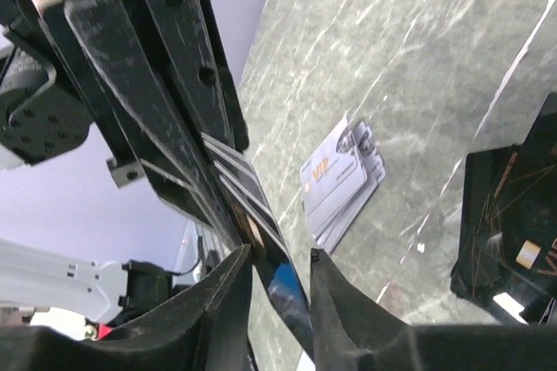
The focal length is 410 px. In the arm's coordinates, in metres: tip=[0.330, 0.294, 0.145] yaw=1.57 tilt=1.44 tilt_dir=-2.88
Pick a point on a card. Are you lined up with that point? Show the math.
Card: at (333, 176)
Where the gripper would land if it went straight down: (509, 289)
Gap right in the picture ≈ -0.136 m
Gap up in the picture ≈ 0.121 m
Picture right, in the arm's axes = (cos(yaw), sin(yaw)) = (cos(1.57), sin(1.57)) = (0.001, 1.000)
Picture up, in the arm's axes = (-sin(yaw), cos(yaw)) = (-1.000, 0.001)
Move = gap right × picture right + gap up × picture up = -0.136 × (0.001, 1.000) + 0.121 × (-1.000, 0.001) = (-0.121, -0.136) m
Goal = tip + move = (0.330, 0.294) + (-0.121, -0.136) = (0.209, 0.158) m
Length of the move = √((-0.121)² + (-0.136)²) = 0.182 m
Lined up (within 0.02 m)? 0.182 ≥ 0.02, so no
